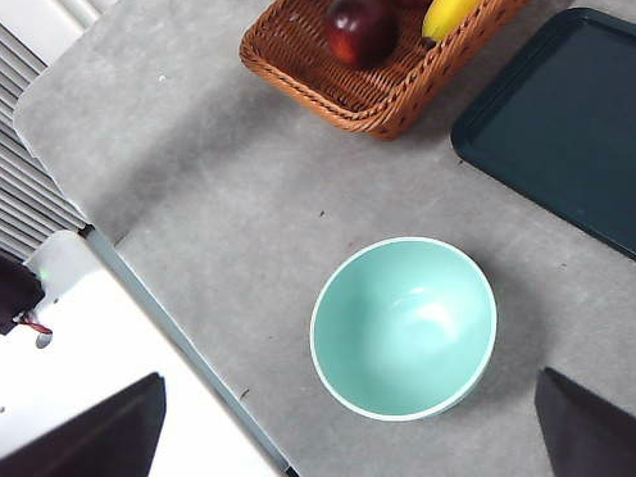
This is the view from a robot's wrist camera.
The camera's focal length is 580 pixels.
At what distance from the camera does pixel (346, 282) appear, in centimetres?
39 centimetres

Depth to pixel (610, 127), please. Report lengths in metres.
0.41 metres

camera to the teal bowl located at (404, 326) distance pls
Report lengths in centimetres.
40 centimetres

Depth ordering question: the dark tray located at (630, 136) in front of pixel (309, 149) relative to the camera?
yes

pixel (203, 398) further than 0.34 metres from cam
yes

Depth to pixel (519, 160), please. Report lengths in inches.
17 inches

